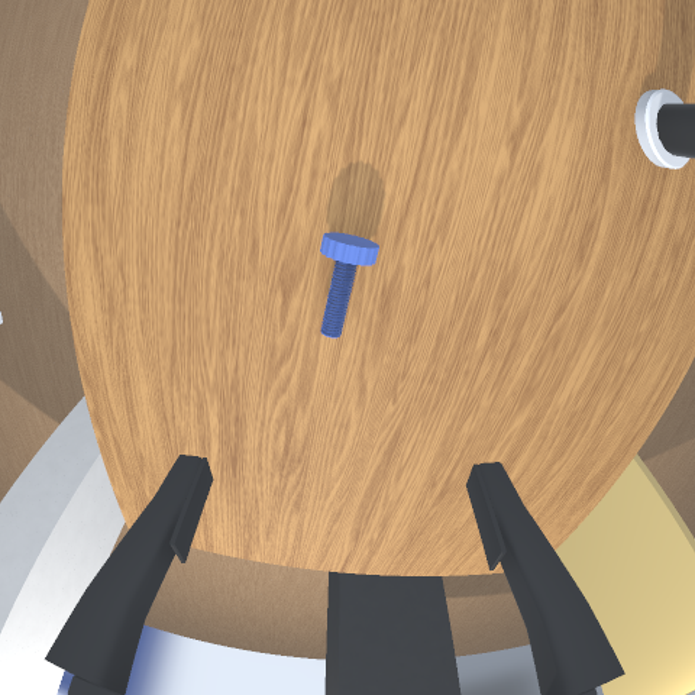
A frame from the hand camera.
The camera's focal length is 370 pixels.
fingers to the bolt at (x=343, y=275) how far
A) 21.5 centimetres
B) 38.7 centimetres
A
How far apart sideways are the gripper tips and the surface at (x=501, y=291), and in what direction?
A) 15.7 centimetres left
B) 15.7 centimetres right
B
right of the claw: the surface at (x=180, y=164)?
A) No
B) Yes
A
Does the surface at (x=319, y=411) appear on the right-hand side relative to the gripper?
A) No
B) Yes
A
